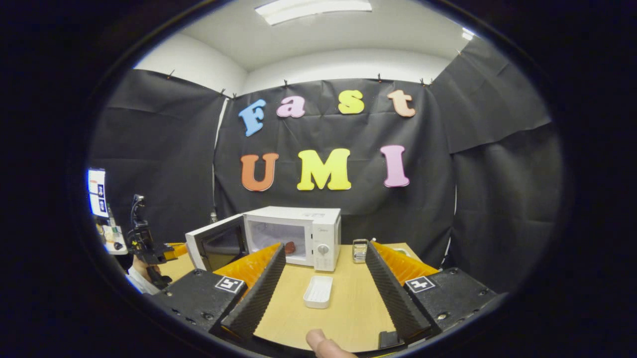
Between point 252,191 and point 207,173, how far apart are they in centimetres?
42.4

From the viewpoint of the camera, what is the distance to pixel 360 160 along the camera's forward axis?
0.957m

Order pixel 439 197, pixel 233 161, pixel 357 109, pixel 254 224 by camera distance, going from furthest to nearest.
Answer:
pixel 233 161
pixel 357 109
pixel 439 197
pixel 254 224

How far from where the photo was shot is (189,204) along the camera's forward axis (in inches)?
33.72

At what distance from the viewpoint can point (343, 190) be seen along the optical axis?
959mm

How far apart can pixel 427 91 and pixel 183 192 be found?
80.53 inches

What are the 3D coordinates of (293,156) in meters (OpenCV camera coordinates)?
(-0.172, -0.197, 1.031)

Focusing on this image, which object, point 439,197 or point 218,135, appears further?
point 218,135

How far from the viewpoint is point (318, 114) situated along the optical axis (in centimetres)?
102.1

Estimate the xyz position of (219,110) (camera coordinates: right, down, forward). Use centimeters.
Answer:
(-88.6, -72.8, 107.0)

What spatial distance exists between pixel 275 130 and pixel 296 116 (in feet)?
0.629

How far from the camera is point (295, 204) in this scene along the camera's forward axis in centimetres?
100.0

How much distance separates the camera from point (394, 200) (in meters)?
0.894

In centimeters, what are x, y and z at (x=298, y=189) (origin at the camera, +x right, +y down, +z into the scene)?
(-13.7, 5.1, 100.6)

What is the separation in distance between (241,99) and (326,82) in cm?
75.8

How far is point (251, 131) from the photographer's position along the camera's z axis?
109.2 centimetres

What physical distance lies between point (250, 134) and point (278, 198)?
60.5 centimetres

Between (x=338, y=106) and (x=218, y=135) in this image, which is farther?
(x=218, y=135)

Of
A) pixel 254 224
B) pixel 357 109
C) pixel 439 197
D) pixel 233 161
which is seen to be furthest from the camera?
pixel 233 161

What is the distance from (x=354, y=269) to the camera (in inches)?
21.14

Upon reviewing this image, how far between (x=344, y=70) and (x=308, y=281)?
5.339 feet

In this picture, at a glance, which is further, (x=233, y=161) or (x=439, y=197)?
(x=233, y=161)

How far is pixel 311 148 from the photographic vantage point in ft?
3.341
